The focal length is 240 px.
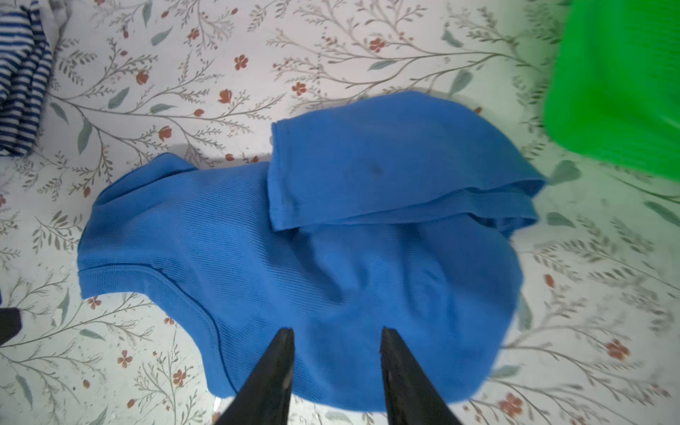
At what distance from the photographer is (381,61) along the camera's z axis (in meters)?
0.24

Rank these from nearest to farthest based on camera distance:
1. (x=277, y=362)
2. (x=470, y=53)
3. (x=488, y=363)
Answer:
(x=277, y=362) → (x=488, y=363) → (x=470, y=53)

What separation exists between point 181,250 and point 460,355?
226 millimetres

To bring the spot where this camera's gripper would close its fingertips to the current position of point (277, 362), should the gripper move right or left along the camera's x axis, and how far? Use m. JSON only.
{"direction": "left", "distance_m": 0.018}

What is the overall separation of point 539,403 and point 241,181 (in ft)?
0.93

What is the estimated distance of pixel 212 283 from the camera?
0.19 m

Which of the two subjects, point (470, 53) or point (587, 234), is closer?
point (587, 234)

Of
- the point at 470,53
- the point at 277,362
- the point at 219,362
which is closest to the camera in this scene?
the point at 277,362

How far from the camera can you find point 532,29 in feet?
0.75

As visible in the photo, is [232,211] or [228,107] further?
[228,107]

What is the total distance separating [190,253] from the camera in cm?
18.9

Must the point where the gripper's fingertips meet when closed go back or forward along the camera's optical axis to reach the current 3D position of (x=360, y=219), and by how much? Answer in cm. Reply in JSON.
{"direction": "forward", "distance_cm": 7.8}

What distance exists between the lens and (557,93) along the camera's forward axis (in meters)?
0.19

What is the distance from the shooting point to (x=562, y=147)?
8.01 inches

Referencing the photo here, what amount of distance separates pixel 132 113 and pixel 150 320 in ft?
0.68

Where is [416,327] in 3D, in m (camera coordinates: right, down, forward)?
(0.056, 0.081, 0.170)

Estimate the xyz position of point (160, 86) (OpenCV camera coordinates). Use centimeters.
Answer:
(-19.8, -12.5, 26.4)

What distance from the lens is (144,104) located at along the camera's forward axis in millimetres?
263

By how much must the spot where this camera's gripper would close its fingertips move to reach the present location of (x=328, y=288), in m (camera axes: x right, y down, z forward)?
(-0.006, 0.004, 0.076)

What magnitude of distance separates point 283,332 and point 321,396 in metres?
0.12

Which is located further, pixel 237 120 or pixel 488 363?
pixel 237 120

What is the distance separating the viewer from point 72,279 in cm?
23.9

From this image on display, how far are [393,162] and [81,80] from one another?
372 millimetres

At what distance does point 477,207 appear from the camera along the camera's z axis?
17.3 centimetres

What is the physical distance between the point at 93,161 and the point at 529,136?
1.449 feet

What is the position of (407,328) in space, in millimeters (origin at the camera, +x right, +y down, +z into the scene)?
(50, 82, 172)

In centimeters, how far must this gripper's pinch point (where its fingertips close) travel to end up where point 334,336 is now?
8.9
